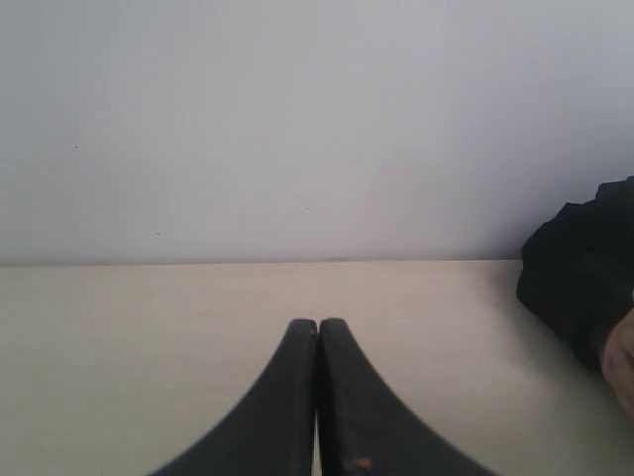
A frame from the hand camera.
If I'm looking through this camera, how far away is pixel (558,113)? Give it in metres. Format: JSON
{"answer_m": 0.686}
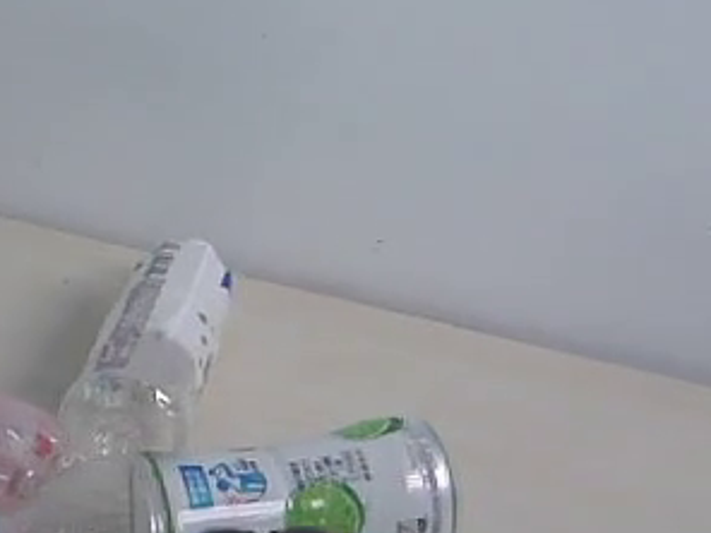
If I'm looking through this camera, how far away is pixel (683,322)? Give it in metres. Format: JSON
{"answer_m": 0.763}
